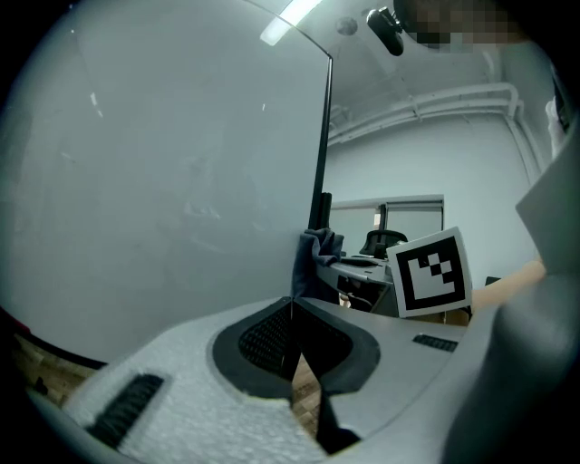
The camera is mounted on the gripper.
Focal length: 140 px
### Is point (359, 180) or point (304, 142) the nearer one?
Point (304, 142)

### Point (397, 236) vs point (247, 130): is the first one nearer the camera?
No

### How much extra distance from the camera does point (396, 153) have compared with point (281, 175)? No need to be exact.
1198 millimetres

### At what distance from the camera does point (295, 119) appear? No need to be exact.
217 millimetres

### How far does point (295, 119) sit from point (396, 153)? No need to be exact.
2036 millimetres

